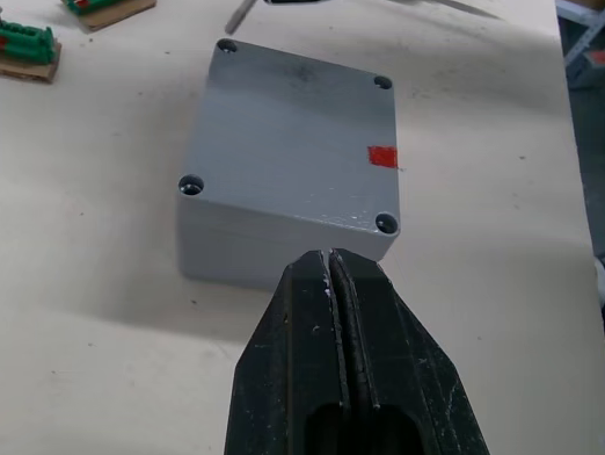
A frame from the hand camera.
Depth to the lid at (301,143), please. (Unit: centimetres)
About 16.0 cm
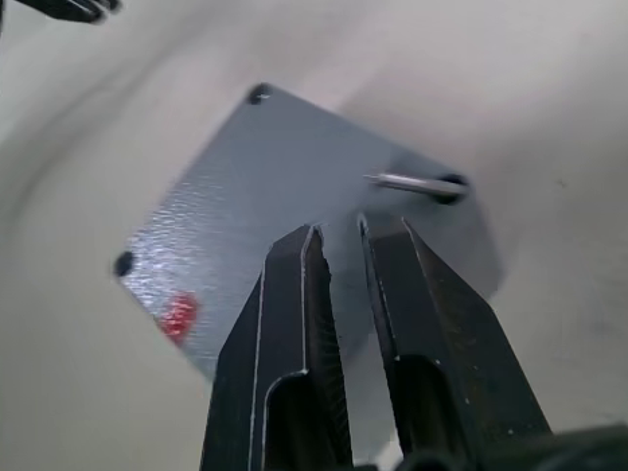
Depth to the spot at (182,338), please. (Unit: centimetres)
About 13.6 cm
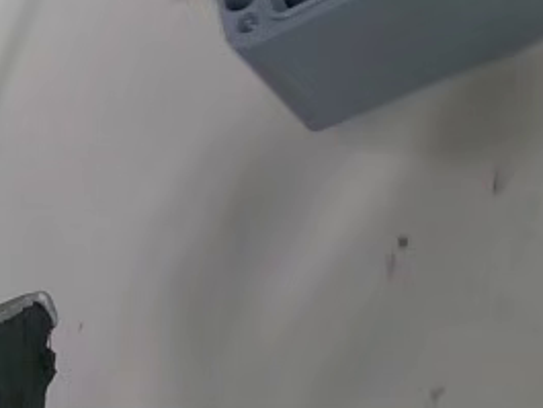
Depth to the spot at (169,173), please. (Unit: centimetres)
About 20.9 cm
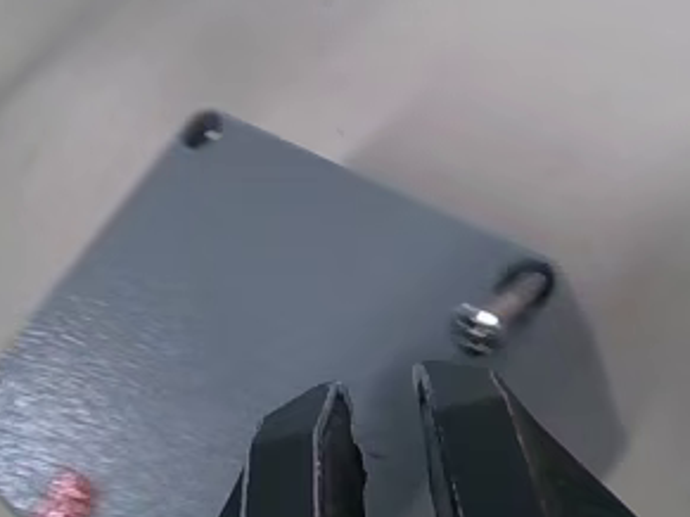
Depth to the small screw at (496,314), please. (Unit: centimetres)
About 11.7 cm
